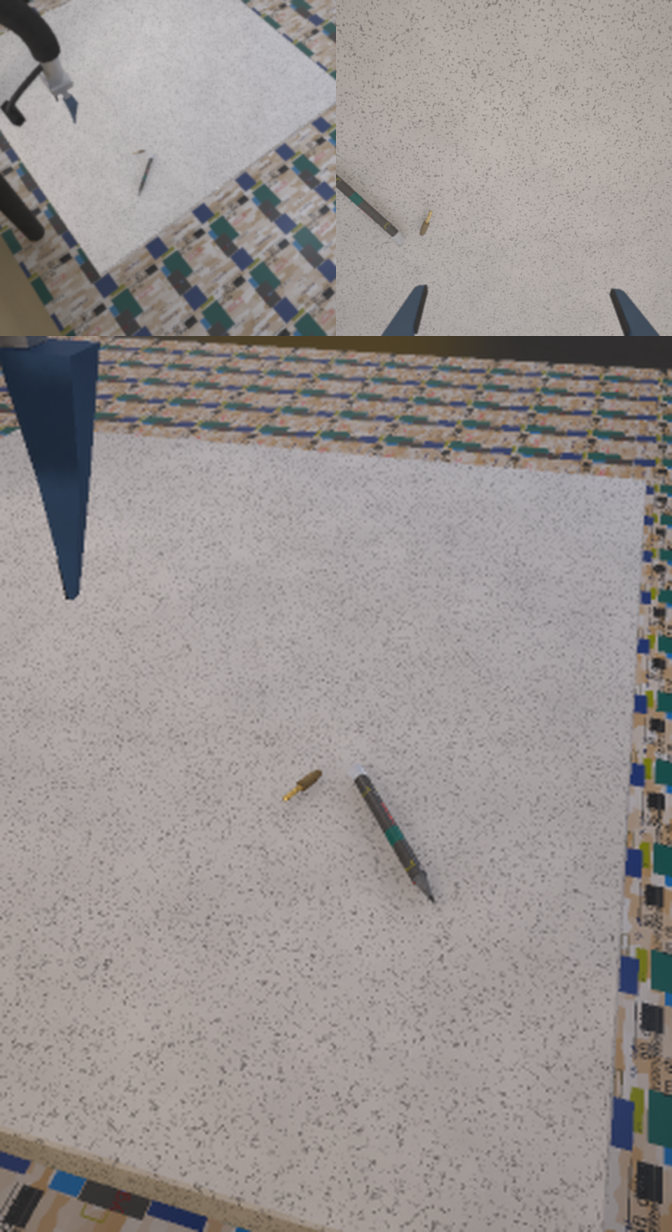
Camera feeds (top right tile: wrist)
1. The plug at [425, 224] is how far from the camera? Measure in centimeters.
37.2 centimeters or so.
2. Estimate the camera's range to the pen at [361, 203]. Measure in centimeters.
Maybe 35.4 centimeters.
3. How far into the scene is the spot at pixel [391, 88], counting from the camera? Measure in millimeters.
It's about 302 millimeters away.
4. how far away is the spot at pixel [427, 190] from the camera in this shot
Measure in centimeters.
The spot at pixel [427, 190] sits about 35.8 centimeters away.
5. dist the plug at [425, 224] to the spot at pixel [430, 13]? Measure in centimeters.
About 23.0 centimeters, straight-line.
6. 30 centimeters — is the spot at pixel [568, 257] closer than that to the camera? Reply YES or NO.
NO
